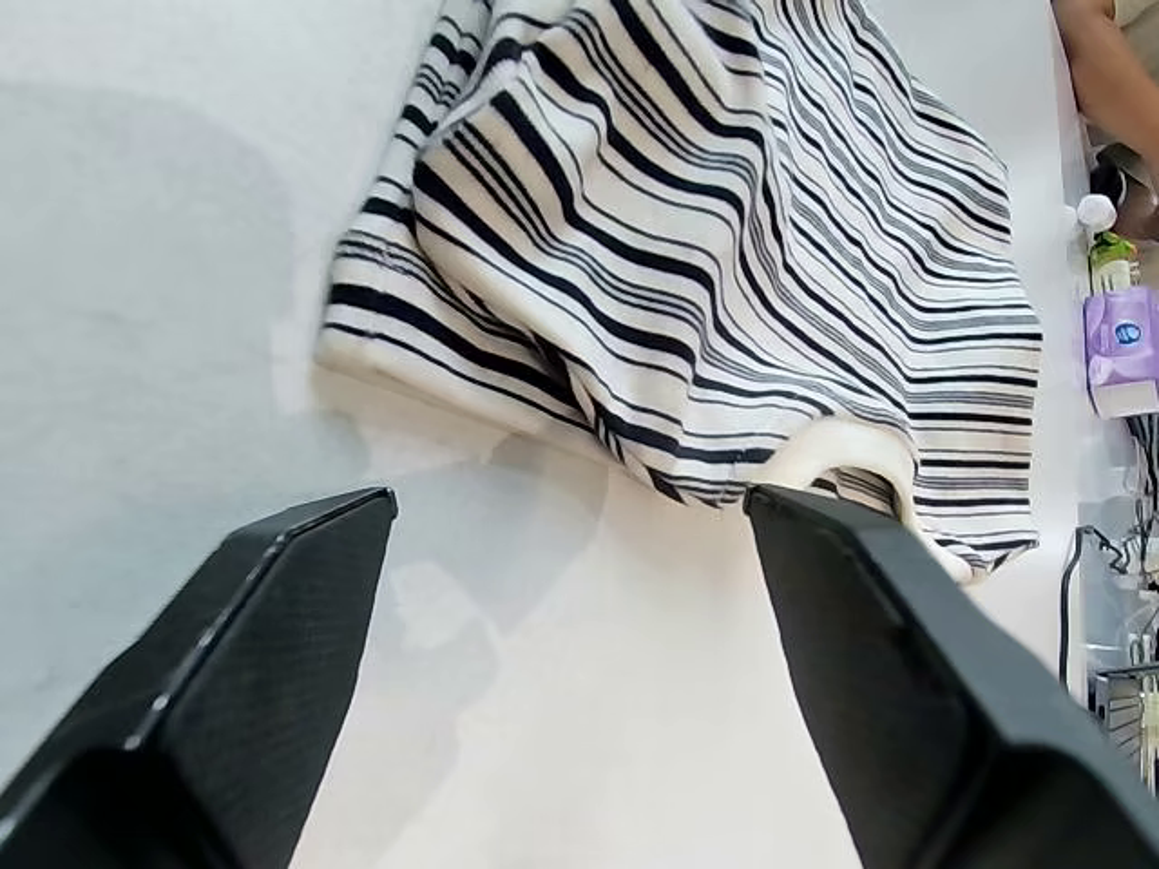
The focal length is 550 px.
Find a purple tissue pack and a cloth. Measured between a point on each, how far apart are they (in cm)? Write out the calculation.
Purple tissue pack: at (1120, 321), depth: about 62.0 cm
Cloth: at (678, 230), depth: about 13.3 cm
Difference across the image: about 60.6 cm
Depth difference = 62.0 - 13.3 = 48.7 cm
Straight-line distance = sqrt(difference across the image^2 + depth difference^2) = sqrt(60.6^2 + 48.7^2) = 77.7 cm
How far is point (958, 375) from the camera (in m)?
0.248
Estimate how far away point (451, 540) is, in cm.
11.6
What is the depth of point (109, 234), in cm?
8.3
